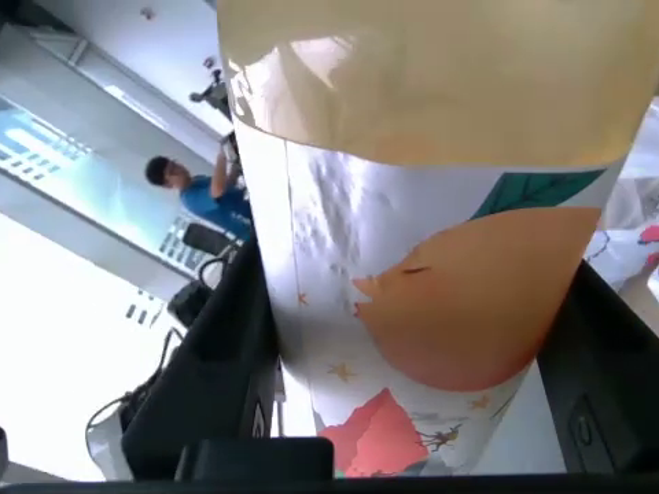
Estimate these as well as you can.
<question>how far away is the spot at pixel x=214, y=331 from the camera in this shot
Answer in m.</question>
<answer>Roughly 0.087 metres.</answer>
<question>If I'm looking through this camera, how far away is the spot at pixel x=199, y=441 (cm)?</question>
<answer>Somewhere near 6.8 centimetres.</answer>
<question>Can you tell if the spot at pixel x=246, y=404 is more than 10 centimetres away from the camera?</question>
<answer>no</answer>
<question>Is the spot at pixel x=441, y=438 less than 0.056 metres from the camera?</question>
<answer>no</answer>
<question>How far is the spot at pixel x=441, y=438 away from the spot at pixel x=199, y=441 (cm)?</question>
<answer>Estimated: 5.8 centimetres.</answer>
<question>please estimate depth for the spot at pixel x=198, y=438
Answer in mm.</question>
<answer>The spot at pixel x=198, y=438 sits about 69 millimetres away.</answer>
